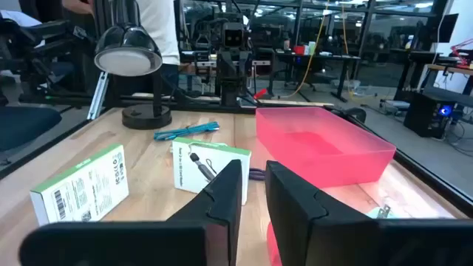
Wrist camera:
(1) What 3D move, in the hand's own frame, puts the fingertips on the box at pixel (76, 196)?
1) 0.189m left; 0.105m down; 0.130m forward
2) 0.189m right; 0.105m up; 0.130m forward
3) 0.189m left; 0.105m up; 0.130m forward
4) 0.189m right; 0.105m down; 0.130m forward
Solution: 1) 0.189m left; 0.105m down; 0.130m forward
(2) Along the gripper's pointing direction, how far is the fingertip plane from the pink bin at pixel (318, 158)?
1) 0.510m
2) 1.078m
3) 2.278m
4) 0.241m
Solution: 4) 0.241m
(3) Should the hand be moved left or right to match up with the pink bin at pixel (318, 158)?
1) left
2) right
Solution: 2) right
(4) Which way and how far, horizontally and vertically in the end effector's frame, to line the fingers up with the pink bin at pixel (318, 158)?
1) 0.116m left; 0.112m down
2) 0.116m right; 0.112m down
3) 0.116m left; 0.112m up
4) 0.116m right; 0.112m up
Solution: 2) 0.116m right; 0.112m down
